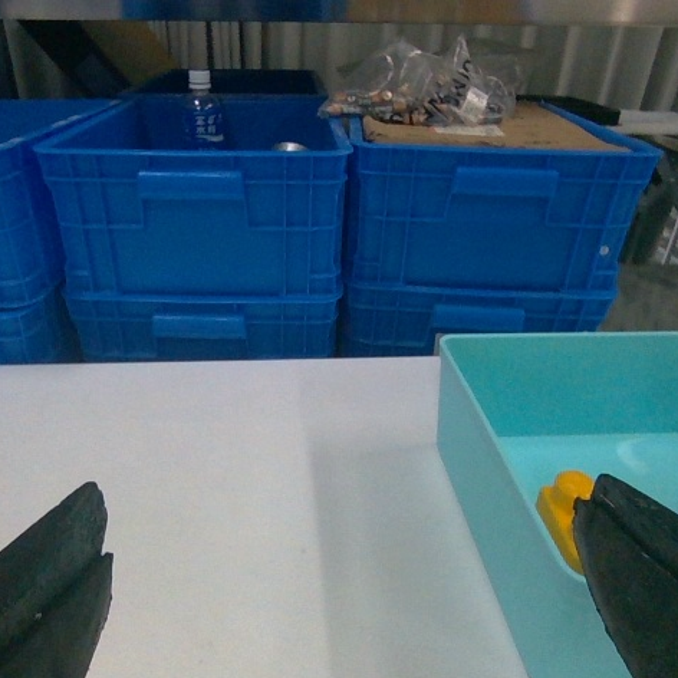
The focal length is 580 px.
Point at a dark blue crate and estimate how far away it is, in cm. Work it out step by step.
Location: (443, 216)
Edges: (350, 192), (637, 201)
Size in pixels = sqrt((637 - 350)^2 + (201 - 192)^2) = 287 px
Real size ≈ 30.5 cm
Distance from the camera = focal length * real size / size in pixels = 580 * 30.5 / 287 = 61.6 cm
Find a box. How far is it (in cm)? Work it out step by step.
Location: (391, 322)
Edges: (344, 319), (602, 319)
Size in pixels = 602 - 344 = 258 px
Real size ≈ 30.0 cm
Distance from the camera = focal length * real size / size in pixels = 580 * 30.0 / 258 = 67.4 cm
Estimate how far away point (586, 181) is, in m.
0.603
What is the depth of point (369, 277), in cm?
66.9
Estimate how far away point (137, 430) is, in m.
0.515
